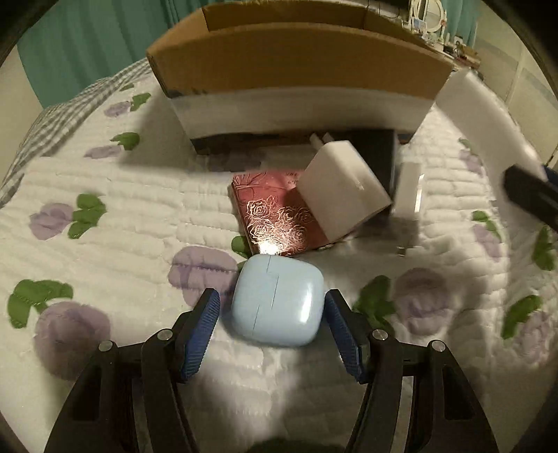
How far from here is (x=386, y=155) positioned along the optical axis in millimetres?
133

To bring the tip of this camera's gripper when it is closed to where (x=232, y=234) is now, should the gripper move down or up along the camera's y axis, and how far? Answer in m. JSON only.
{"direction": "up", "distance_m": 0.037}

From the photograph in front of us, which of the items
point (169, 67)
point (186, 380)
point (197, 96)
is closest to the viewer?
point (186, 380)

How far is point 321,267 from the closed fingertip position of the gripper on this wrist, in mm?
37

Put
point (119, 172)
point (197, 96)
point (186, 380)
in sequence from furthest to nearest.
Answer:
point (119, 172) → point (197, 96) → point (186, 380)

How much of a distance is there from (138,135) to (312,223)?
19.5 cm

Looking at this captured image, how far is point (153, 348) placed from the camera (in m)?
0.065

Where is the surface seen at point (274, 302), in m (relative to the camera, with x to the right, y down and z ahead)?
(0.002, 0.031, 0.102)

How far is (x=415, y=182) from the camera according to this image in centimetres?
12.4

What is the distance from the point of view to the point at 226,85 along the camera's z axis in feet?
0.351

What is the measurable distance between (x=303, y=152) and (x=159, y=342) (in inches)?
6.90

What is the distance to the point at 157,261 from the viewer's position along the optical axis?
0.383ft

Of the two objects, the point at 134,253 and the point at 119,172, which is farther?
the point at 119,172

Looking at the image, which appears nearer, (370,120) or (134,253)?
(134,253)

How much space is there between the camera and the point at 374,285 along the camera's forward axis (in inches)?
4.75

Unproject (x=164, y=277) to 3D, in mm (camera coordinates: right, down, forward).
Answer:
(-62, 23, 114)

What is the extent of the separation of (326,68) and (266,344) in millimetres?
166

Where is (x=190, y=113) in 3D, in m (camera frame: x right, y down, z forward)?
(-0.057, -0.089, 0.126)

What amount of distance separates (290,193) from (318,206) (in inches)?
0.97

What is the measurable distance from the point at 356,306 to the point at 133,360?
11.8 cm

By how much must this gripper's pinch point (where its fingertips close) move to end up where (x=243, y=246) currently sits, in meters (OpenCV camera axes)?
(-0.017, -0.030, 0.007)

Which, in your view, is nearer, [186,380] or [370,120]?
[186,380]

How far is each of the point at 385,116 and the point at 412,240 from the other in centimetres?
10.1

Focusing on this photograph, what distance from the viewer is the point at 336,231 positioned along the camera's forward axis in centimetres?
13.3

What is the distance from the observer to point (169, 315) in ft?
0.340

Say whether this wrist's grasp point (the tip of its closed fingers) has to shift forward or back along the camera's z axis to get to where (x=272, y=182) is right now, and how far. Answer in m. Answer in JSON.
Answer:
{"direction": "forward", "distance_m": 0.022}

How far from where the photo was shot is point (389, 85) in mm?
105
